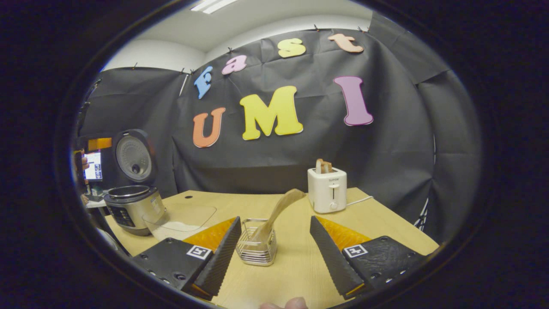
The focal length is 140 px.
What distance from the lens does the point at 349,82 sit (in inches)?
20.73

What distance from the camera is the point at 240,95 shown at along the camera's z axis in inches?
30.77

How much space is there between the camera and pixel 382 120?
1.689 ft

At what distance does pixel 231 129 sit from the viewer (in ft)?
2.674

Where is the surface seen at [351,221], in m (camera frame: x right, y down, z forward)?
(0.249, 0.196, 0.366)

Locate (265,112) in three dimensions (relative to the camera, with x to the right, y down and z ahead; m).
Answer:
(-0.043, -0.333, 0.719)

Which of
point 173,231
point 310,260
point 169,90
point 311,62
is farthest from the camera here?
point 169,90

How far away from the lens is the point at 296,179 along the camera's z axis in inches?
28.23

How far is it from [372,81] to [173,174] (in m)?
1.650

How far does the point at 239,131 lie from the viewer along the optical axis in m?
0.794

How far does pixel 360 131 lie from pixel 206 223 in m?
0.808

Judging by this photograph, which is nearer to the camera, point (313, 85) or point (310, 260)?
point (310, 260)

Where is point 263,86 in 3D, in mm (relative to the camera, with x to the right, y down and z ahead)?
(-59, -537, 712)

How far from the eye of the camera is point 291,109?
26.20 inches

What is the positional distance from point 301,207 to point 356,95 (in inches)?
26.12

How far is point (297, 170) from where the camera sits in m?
0.705

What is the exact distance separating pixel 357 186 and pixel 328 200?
0.989ft

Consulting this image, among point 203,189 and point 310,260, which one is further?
point 203,189

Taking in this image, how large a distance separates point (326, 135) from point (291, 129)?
0.588ft

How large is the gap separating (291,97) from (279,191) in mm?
579

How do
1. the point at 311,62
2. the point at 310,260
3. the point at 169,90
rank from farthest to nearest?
the point at 169,90 > the point at 311,62 > the point at 310,260

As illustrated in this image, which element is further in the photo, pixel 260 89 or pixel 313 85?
pixel 260 89

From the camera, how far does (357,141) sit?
1.929ft
